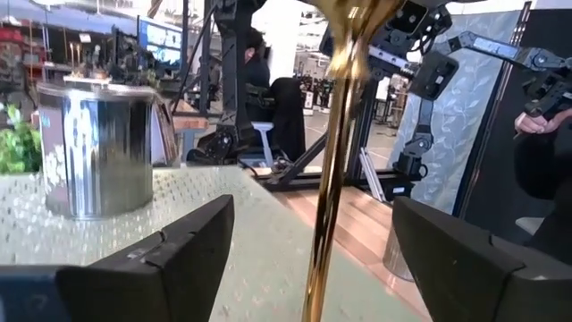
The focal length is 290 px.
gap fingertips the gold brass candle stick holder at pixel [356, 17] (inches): 3
